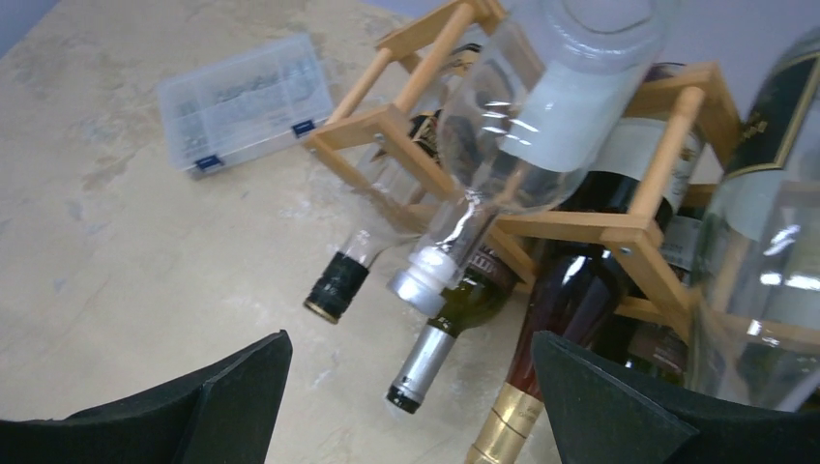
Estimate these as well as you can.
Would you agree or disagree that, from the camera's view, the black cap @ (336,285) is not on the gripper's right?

agree

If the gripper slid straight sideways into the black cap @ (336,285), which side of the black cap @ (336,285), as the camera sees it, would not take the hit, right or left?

left

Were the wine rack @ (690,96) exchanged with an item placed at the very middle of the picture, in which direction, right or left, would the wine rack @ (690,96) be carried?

left

